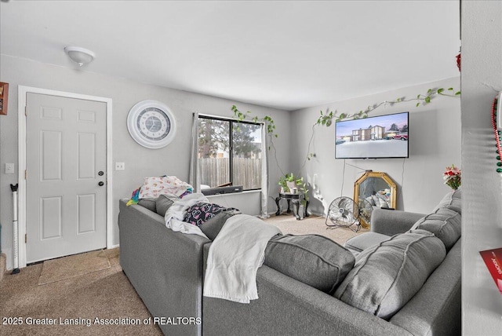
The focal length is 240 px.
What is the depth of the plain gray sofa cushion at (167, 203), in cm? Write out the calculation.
Endpoints: (173, 196), (158, 214)
True size ~ 18.0 cm
Size in the image = sqrt((173 - 158)**2 + (214 - 196)**2) = 23 px
Depth = focal length * true size / size in the image = 240 * 18.0 / 23 = 187.8 cm
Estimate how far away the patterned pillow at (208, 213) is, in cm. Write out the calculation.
Endpoints: (183, 220), (238, 210)
True size ~ 34.5 cm
Size in the image = sqrt((238 - 183)**2 + (220 - 210)**2) = 56 px
Depth = focal length * true size / size in the image = 240 * 34.5 / 56 = 147.9 cm
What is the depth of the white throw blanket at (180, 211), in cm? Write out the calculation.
Endpoints: (200, 192), (200, 236)
True size ~ 27.4 cm
Size in the image = 236 - 192 = 44 px
Depth = focal length * true size / size in the image = 240 * 27.4 / 44 = 149.5 cm
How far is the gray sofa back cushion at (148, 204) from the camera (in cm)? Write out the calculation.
Endpoints: (137, 203), (156, 211)
True size ~ 17.8 cm
Size in the image = sqrt((156 - 137)**2 + (211 - 203)**2) = 21 px
Depth = focal length * true size / size in the image = 240 * 17.8 / 21 = 203.4 cm
